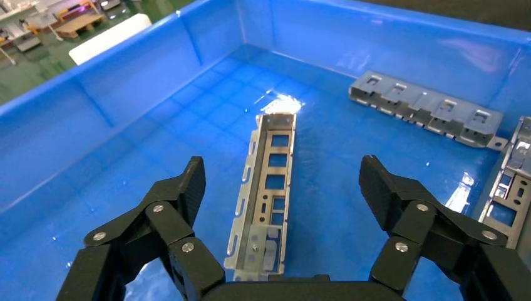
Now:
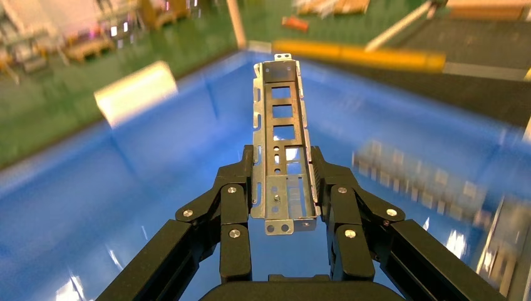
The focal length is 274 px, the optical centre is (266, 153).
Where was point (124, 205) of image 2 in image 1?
[105, 157]
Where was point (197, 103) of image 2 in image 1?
[175, 41]
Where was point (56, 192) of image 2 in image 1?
[24, 142]
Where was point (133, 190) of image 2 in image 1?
[114, 141]
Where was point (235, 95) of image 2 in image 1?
[219, 34]
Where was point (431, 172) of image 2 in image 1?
[440, 95]
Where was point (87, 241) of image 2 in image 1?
[67, 193]
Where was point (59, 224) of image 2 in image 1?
[35, 178]
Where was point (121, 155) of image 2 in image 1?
[94, 102]
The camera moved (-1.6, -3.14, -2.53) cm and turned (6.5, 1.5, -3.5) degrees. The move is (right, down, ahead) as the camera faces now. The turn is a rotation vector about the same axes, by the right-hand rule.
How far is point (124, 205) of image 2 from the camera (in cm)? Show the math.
Match in image 1: (105, 157)
Lens distortion: small
Without the rotation = (105, 157) rotated by (-6.5, -1.5, 3.5) degrees = (93, 178)
Parallax in x = 93 − 124 = -31 px
Pixels from centre = 93 − 266 = -173 px
Depth = (focal length × move right − pixels from centre × move ahead) ÷ parallax = (274 × (-1.6) − (-173) × (-2.53)) ÷ (-31) = (-438.4 − 437.69) ÷ (-31) = -876.09 ÷ (-31) = 28.3 cm
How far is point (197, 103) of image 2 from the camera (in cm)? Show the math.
Match in image 1: (175, 41)
Lens distortion: small
Without the rotation = (175, 41) rotated by (-6.5, -1.5, 3.5) degrees = (177, 70)
Parallax in y = 70 − 103 = -33 px
Pixels from centre = 70 − 153 = -83 px
Depth = (focal length × move down − pixels from centre × move ahead) ÷ parallax = (274 × (-3.14) − (-83) × (-2.53)) ÷ (-33) = (-860.36 − 209.99) ÷ (-33) = -1070.35 ÷ (-33) = 32.4 cm
